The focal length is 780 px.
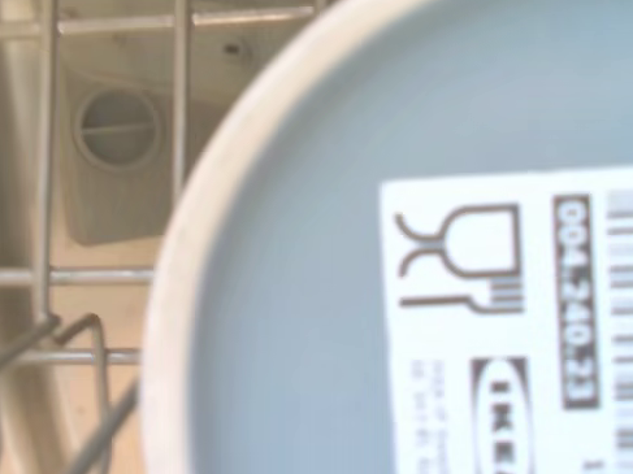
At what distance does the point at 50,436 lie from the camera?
1.089 ft

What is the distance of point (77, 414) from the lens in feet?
1.092

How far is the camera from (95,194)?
0.311m

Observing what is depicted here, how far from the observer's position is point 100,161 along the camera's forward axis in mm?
308
